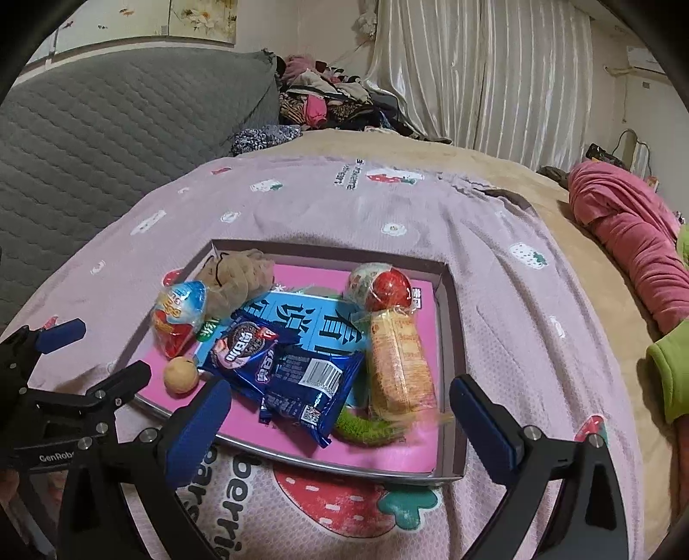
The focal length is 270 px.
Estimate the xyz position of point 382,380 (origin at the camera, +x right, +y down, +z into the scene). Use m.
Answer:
(0.026, 0.052, 0.166)

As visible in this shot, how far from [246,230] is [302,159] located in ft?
1.36

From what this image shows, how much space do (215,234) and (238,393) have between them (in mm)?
276

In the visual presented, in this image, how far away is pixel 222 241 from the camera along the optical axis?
0.32 metres

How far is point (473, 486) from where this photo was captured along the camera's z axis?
138mm

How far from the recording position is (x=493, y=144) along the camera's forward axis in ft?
5.97

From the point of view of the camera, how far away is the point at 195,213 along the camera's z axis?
430 millimetres

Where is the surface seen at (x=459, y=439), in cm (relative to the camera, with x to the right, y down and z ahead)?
(8.2, 9.7, 15.4)

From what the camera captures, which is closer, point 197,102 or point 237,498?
point 237,498

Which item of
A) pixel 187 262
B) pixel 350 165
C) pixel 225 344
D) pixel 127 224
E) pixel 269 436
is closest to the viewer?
pixel 269 436

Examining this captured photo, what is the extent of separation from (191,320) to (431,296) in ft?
0.81

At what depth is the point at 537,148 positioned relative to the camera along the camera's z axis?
1.70 metres

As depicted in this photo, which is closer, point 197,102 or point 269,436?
point 269,436

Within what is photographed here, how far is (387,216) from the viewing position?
0.40 metres

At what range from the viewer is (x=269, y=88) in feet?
3.61

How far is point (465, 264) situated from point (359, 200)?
0.22m

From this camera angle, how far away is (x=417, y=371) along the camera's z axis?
167 mm
